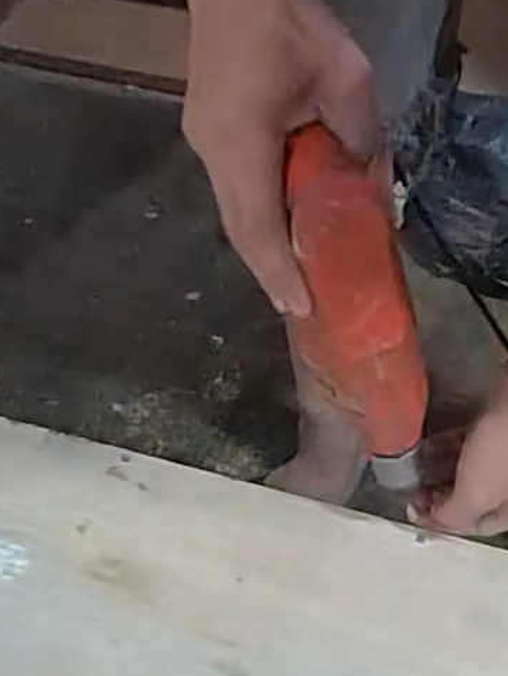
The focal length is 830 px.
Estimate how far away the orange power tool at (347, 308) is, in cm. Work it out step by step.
Edges: (312, 123), (386, 488)
Physical span across the line of sight ≈ 18.9 cm
Apparent span = √((386 - 312)² + (488 - 123)²) = 372 px
Distance from the camera = focal length · physical span / apparent span = 830 · 18.9 / 372 = 42.2 cm
